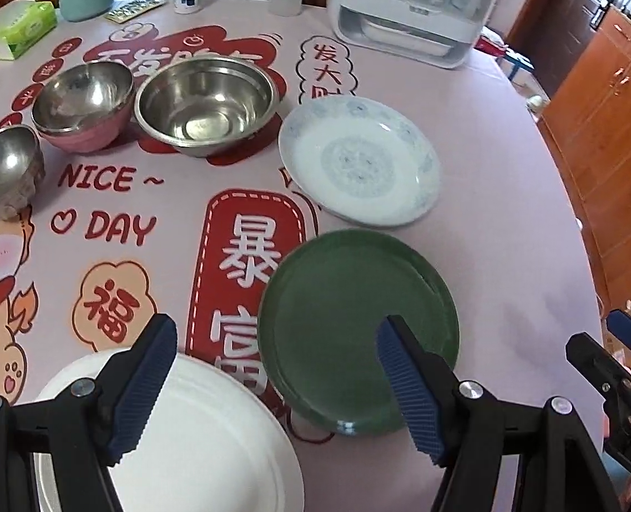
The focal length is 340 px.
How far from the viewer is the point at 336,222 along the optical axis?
0.333 meters

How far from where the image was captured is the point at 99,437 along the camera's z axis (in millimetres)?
58

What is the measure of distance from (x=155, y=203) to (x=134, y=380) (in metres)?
0.264

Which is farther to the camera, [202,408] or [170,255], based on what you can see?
[170,255]

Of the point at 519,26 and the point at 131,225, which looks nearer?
the point at 131,225

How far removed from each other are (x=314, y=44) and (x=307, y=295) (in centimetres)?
41.1

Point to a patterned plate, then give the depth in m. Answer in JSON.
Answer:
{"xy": [359, 162], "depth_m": 0.362}

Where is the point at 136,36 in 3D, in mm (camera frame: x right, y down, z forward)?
(-283, -359, 415)

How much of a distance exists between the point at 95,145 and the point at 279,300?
247mm

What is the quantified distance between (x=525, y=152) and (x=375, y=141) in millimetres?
286

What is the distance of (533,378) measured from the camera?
0.302m

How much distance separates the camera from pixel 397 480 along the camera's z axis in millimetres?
240

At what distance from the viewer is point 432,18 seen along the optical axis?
405mm

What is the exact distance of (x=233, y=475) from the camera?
8.56 inches

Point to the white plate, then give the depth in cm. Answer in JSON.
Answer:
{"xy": [209, 467], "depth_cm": 21.7}

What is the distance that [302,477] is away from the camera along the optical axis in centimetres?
23.0

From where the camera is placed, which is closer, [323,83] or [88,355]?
[88,355]

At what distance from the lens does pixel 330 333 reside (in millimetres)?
278

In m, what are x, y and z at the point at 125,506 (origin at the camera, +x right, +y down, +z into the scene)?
(-0.139, 0.204, 0.183)
